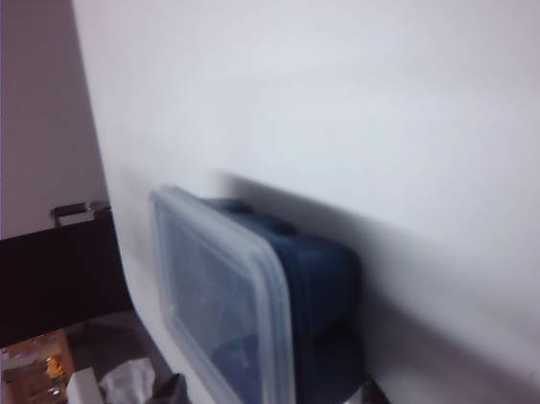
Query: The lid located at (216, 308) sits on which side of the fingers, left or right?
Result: left
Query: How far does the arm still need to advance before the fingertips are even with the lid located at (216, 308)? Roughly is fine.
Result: 5 cm
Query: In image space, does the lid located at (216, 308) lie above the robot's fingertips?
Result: yes
